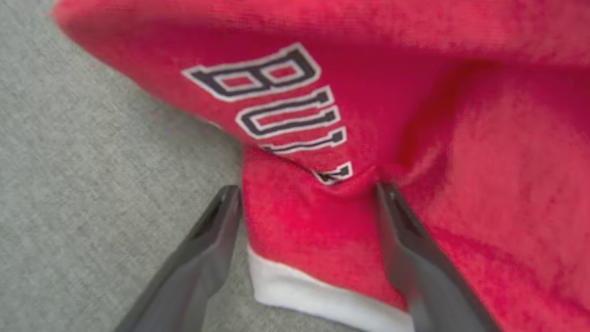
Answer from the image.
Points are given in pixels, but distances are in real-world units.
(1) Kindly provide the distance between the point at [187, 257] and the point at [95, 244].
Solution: The actual distance between the point at [187, 257] and the point at [95, 244] is close to 4.5 centimeters.
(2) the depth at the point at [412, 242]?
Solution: The range from the camera to the point at [412, 242] is 8.1 centimeters.
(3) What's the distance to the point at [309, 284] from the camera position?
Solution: The point at [309, 284] appears at a camera distance of 9.9 centimeters.
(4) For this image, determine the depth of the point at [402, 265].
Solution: The point at [402, 265] has a depth from the camera of 8.1 centimeters.
